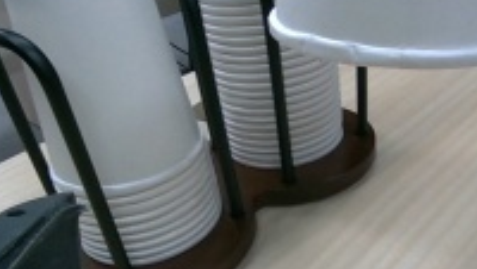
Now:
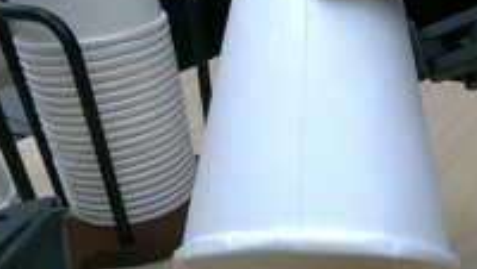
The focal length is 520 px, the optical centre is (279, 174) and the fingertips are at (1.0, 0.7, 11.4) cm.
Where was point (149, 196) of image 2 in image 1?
[310, 140]
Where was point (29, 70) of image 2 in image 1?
[209, 20]
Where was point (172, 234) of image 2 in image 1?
[328, 176]
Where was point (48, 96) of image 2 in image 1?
[226, 45]
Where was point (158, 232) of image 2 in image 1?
[316, 173]
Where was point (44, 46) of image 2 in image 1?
out of view
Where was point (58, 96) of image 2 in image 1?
[236, 45]
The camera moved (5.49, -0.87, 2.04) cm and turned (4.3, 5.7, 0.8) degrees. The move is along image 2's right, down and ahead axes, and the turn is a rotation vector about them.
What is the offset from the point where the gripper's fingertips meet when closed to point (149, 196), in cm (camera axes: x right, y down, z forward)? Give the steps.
Same point in image 1: (310, 140)
Lens distortion: small
Without the rotation = (310, 140) rotated by (-4.3, -5.7, -0.8) degrees = (258, 179)
Shift in x = 258 − 149 = 109 px
Pixels from centre = 258 − 279 = -21 px
Depth = (focal length × move right − pixels from centre × move ahead) ÷ shift = (520 × 5.49 − (-21) × 2.04) ÷ 109 = (2854.8 − (-42.84)) ÷ 109 = 2897.64 ÷ 109 = 26.6 cm
Right of the camera = (x − centre x) × depth ÷ focal length = (149 − 279) × 26.6 ÷ 520 = -6.7 cm
Down from the camera = (y − centre y) × depth ÷ focal length = (196 − 174) × 26.6 ÷ 520 = 1.1 cm
From the fingertips = (right, down, depth) − fingertips = (-6.7, 1.1, 26.6) − (1.0, 0.7, 11.4) = (-7.7, 0.4, 15.2) cm
Between the fingers? no
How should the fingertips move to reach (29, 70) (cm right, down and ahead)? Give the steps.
Same point in image 1: (209, 20)
Lens distortion: small
Without the rotation = (209, 20) rotated by (-4.3, -5.7, -0.8) degrees = (155, 61)
Shift in x = 155 − 29 = 126 px
Pixels from centre = 155 − 279 = -124 px
Depth = (focal length × move right − pixels from centre × move ahead) ÷ shift = (520 × 5.49 − (-124) × 2.04) ÷ 126 = (2854.8 − (-252.96)) ÷ 126 = 3107.76 ÷ 126 = 24.7 cm
Right of the camera = (x − centre x) × depth ÷ focal length = (29 − 279) × 24.7 ÷ 520 = -11.9 cm
Down from the camera = (y − centre y) × depth ÷ focal length = (70 − 174) × 24.7 ÷ 520 = -4.9 cm
From the fingertips = (right, down, depth) − fingertips = (-11.9, -4.9, 24.7) − (1.0, 0.7, 11.4) = (-12.9, -5.6, 13.3) cm
Between the fingers? no
